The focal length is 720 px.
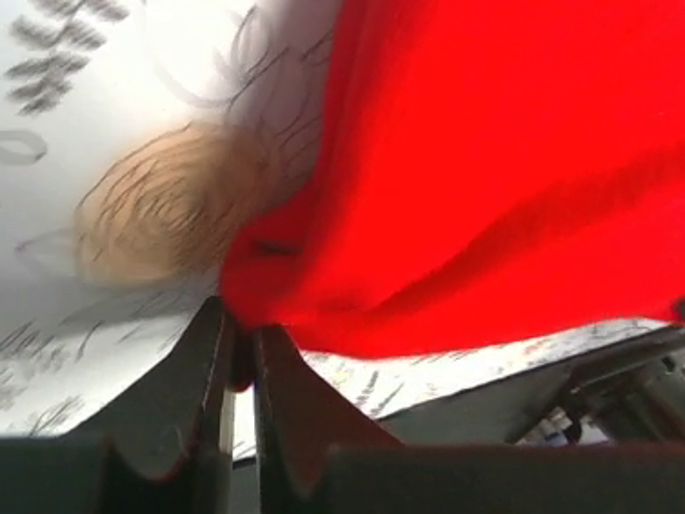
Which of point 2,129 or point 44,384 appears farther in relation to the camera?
point 44,384

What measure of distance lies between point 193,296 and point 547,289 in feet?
0.340

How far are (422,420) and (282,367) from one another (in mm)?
227

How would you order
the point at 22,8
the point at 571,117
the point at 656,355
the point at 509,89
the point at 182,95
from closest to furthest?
the point at 22,8
the point at 182,95
the point at 509,89
the point at 571,117
the point at 656,355

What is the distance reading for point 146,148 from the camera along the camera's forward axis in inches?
4.28

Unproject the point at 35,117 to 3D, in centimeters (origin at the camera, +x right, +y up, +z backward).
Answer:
(-4.2, 1.9, -9.3)

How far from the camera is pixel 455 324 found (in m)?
0.191

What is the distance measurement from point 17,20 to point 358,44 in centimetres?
5.1

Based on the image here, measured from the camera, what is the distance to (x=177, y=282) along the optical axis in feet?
0.461

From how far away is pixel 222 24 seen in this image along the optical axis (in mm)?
99

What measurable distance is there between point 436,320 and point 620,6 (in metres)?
0.083

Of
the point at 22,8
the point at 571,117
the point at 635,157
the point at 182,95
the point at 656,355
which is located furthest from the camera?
the point at 656,355

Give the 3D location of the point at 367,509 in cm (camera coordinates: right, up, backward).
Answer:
(0.1, -1.1, -3.2)

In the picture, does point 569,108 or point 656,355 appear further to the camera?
point 656,355

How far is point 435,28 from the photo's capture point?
0.110 metres

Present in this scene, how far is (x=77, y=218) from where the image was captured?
11.1 centimetres

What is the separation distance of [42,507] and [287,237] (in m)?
0.109

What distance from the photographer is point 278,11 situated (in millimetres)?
104

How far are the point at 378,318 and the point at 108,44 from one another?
0.098 meters

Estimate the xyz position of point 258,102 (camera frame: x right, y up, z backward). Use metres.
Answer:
(-0.014, 0.025, -0.116)

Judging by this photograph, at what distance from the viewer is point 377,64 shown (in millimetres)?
110

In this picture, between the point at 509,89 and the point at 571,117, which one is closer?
the point at 509,89

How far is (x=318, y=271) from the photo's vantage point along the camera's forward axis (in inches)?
5.35
